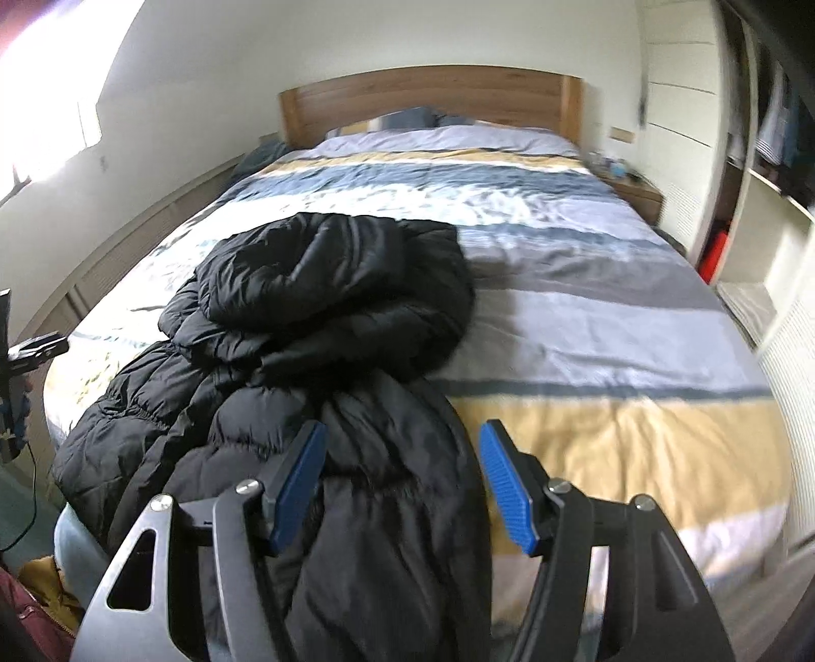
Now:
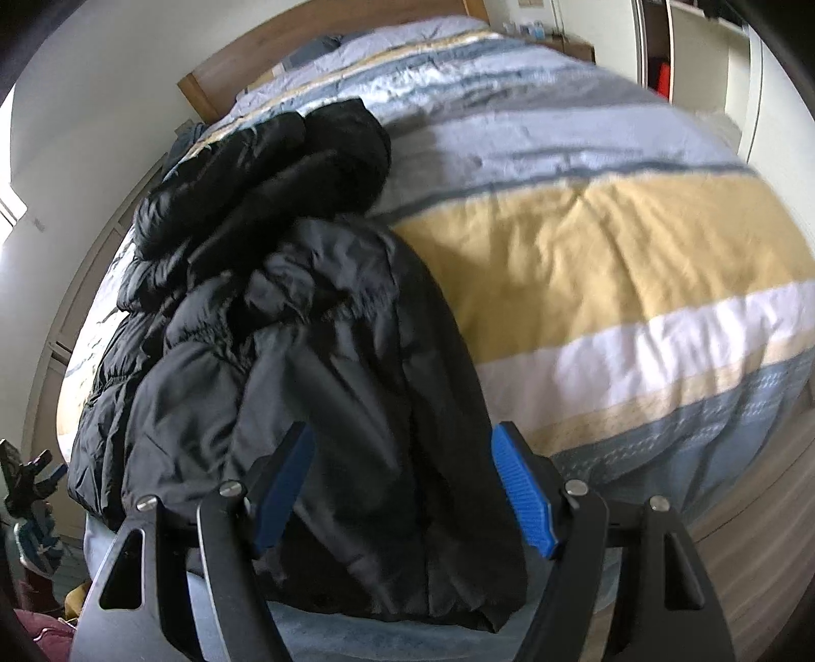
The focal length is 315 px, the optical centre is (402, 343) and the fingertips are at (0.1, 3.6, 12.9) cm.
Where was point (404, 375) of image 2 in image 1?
[449, 569]
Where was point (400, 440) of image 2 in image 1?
[439, 616]
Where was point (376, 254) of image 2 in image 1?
[448, 456]
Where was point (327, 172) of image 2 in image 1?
[417, 331]
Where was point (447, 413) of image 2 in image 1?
[471, 604]
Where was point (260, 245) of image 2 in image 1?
[333, 372]
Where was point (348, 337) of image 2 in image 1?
[411, 525]
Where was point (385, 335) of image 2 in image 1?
[443, 537]
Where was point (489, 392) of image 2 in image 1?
[495, 576]
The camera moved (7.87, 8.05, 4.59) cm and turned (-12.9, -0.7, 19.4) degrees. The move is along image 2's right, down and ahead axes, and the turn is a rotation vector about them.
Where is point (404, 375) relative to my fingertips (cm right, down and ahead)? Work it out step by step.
In image 1: (449, 569)
Lens distortion: too large to triangulate
Depth ≈ 16.3 cm
Right of the camera = (x - centre x) · depth / focal length = (404 - 402) · 16.3 / 315 = 0.1 cm
Down from the camera = (y - centre y) · depth / focal length = (375 - 343) · 16.3 / 315 = 1.7 cm
Offset = (right, down, depth) - fingertips = (0.1, 1.7, 16.3) - (0.1, 3.6, 12.9) = (0.0, -1.9, 3.4) cm
Is that point where the fingertips would close? no
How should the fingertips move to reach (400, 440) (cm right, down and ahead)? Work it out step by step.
In image 1: (439, 616)
Lens distortion: too large to triangulate
Depth ≈ 13.7 cm
Right of the camera ≈ -0.1 cm
Down from the camera ≈ 4.4 cm
Offset = (right, down, depth) - fingertips = (-0.1, 4.4, 13.7) - (0.1, 3.6, 12.9) = (-0.2, 0.8, 0.8) cm
Is that point where the fingertips would close? maybe
